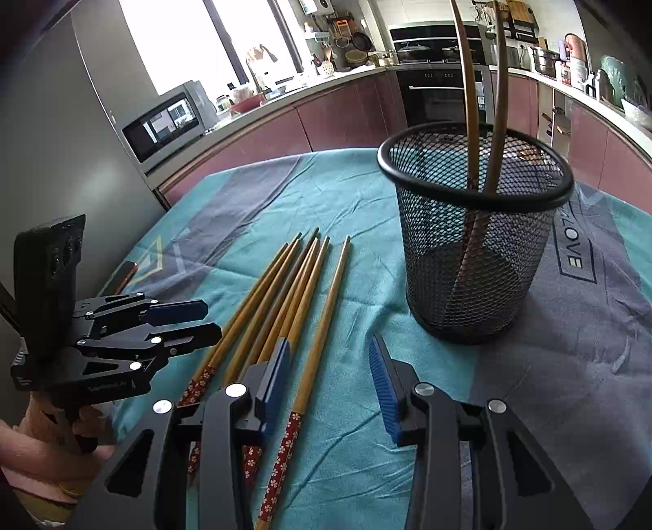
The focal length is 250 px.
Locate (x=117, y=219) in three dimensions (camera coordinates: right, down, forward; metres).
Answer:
(-0.511, -0.152, 0.433)

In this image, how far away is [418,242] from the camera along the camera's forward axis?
0.334 ft

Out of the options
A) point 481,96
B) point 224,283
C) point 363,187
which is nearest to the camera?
point 224,283

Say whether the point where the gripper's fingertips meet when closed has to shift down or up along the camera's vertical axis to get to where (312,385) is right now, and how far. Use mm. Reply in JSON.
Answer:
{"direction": "down", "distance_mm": 24}

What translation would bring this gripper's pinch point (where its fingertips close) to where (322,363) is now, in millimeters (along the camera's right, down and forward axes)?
(-4, 12, 16)

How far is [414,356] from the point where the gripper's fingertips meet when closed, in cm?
4.8

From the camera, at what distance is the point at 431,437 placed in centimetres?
5.5

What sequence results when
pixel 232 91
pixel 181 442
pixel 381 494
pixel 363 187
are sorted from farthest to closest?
pixel 232 91 → pixel 363 187 → pixel 381 494 → pixel 181 442

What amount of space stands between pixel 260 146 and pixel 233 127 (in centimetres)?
14.6

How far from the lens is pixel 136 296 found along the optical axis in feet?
0.565

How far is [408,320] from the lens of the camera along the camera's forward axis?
14.7cm

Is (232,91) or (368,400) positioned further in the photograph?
(232,91)

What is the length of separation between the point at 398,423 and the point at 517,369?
0.089m

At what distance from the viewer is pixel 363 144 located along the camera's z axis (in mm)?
1533

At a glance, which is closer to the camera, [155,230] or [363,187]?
[363,187]

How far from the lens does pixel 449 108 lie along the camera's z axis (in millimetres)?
1584

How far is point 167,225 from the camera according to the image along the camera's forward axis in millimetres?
398

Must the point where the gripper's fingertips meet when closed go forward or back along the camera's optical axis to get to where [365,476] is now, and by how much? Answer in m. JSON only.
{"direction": "back", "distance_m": 0.034}

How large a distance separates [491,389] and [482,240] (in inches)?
3.26

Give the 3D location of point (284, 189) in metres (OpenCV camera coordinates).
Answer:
(-0.059, -0.124, 0.317)

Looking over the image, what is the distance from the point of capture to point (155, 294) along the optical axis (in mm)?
255

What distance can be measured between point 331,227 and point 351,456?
190 millimetres

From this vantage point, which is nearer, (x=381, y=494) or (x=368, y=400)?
(x=381, y=494)

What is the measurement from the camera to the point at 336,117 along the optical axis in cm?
121.0

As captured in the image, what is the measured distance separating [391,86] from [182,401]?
8.076 ft

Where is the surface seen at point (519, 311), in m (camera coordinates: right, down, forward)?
(0.120, 0.018, 0.123)

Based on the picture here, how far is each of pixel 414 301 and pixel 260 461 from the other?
130 millimetres
